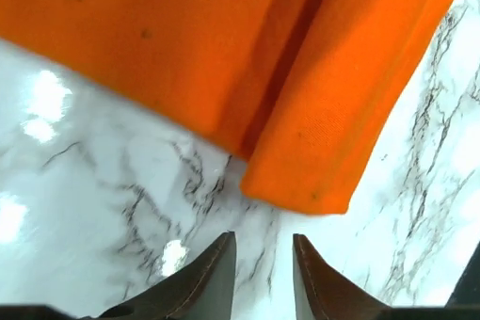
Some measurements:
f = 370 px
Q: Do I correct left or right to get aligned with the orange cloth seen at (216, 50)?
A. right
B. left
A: B. left
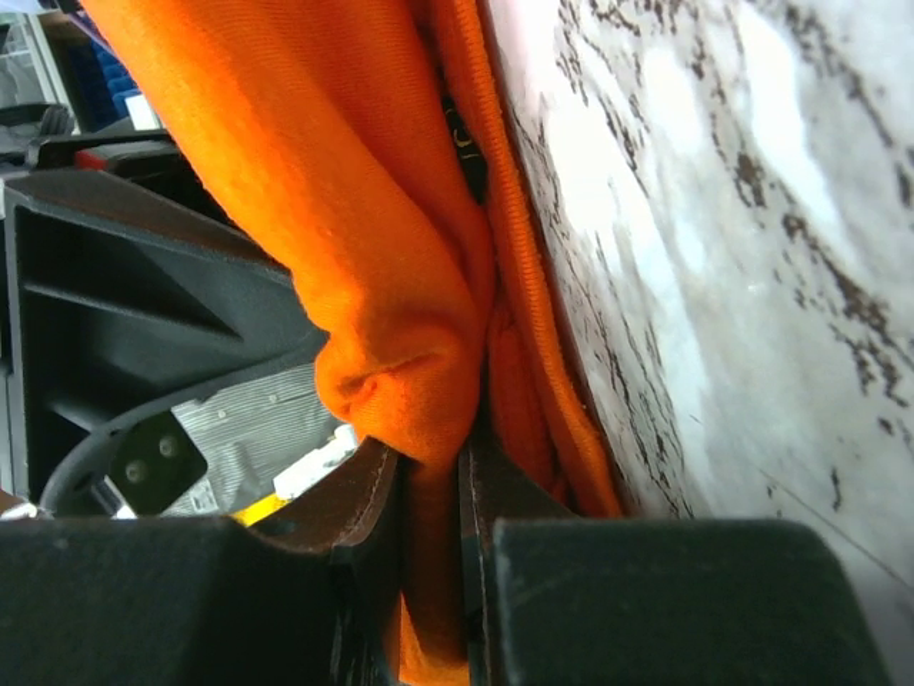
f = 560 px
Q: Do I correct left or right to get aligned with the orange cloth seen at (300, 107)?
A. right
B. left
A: B. left
